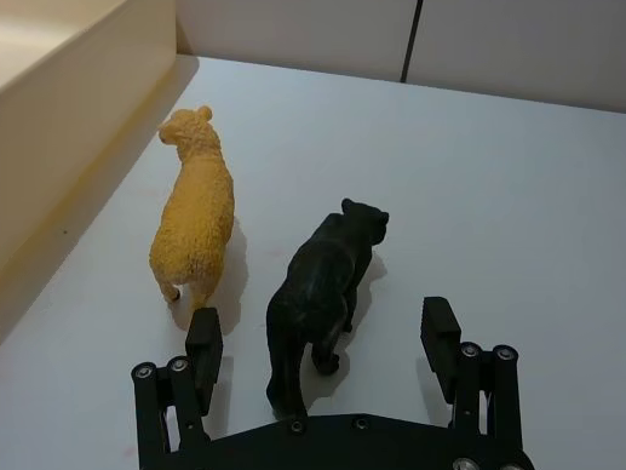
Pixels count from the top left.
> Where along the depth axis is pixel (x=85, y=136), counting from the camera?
24.6cm.
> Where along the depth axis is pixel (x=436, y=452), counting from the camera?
10.8cm.
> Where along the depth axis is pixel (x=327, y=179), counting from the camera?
29.1cm.
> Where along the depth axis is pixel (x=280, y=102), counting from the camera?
34.9cm.
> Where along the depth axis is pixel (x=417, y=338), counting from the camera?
21.2cm.
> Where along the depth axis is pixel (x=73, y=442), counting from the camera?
16.7cm.
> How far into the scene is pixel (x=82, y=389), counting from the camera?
18.1cm.
